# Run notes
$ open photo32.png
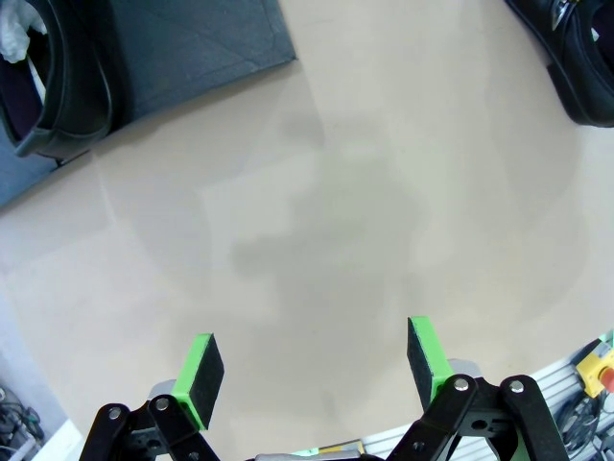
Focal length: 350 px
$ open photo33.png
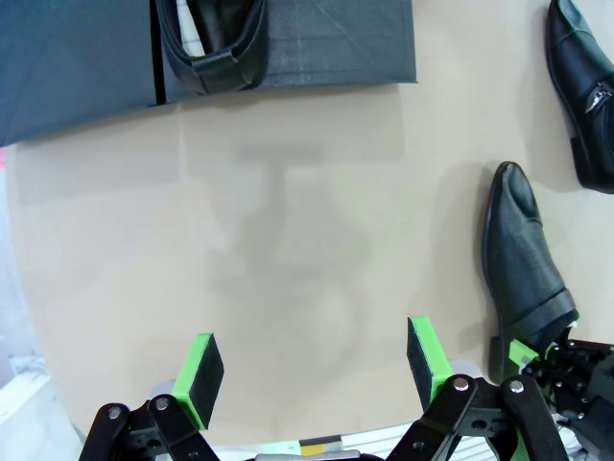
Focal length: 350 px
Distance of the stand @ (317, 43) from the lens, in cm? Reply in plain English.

25.2 centimeters or so.

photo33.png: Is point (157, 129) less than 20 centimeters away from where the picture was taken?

nope

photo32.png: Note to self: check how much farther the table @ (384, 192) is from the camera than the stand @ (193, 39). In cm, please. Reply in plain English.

Around 8.9 centimeters deeper.

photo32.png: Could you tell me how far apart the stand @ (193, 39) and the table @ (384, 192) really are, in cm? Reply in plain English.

Approximately 20.1 centimeters.

